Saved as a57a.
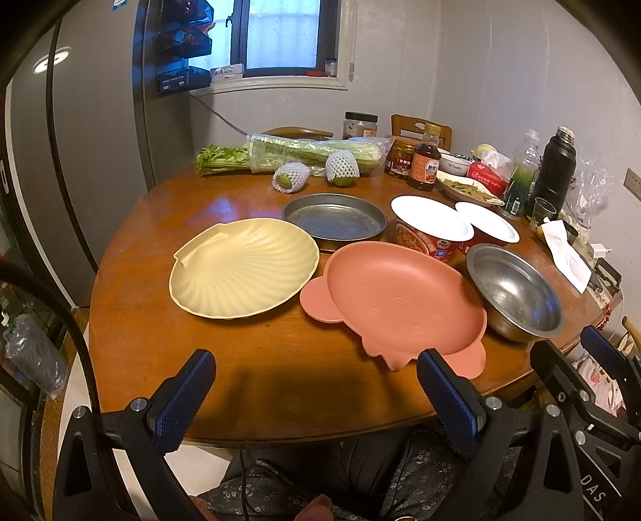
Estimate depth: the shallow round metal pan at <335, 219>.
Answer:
Roughly 0.341 meters.
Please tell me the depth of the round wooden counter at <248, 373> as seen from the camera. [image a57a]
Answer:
Roughly 0.168 meters.
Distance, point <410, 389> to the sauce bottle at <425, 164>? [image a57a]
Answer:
Roughly 0.452 meters.
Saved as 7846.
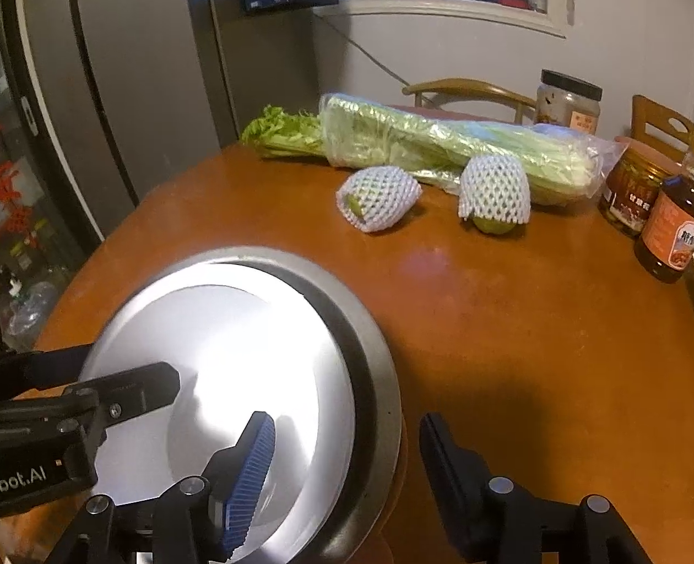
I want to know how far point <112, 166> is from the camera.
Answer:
Roughly 0.950 meters.
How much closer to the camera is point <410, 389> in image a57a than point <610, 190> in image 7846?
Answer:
0.122 meters.
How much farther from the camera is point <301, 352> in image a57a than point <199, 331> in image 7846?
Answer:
0.061 meters.
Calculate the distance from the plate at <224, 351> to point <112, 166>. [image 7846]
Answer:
Roughly 1.224 meters.
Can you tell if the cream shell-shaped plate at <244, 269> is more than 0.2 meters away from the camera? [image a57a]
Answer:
Yes.
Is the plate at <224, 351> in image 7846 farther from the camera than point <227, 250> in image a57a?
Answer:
No.
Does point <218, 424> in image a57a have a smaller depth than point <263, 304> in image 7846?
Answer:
No.
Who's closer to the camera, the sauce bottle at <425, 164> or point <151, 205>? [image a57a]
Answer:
Point <151, 205>.
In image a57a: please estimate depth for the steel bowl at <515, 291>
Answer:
Roughly 0.241 meters.
